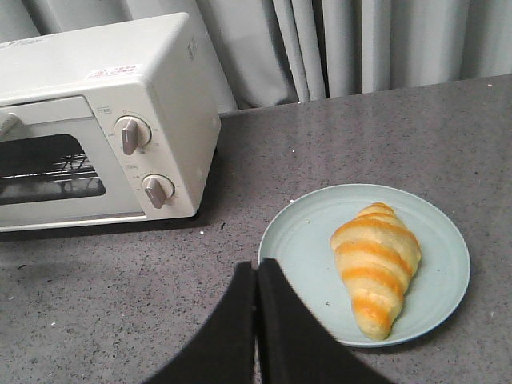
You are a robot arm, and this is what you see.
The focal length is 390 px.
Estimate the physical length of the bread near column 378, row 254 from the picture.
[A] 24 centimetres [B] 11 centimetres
B
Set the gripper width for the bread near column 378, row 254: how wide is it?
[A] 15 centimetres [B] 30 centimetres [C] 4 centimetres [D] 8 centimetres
D
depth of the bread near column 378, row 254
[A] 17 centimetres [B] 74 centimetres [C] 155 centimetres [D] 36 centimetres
D
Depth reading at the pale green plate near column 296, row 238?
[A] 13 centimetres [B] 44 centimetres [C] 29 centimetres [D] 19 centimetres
B
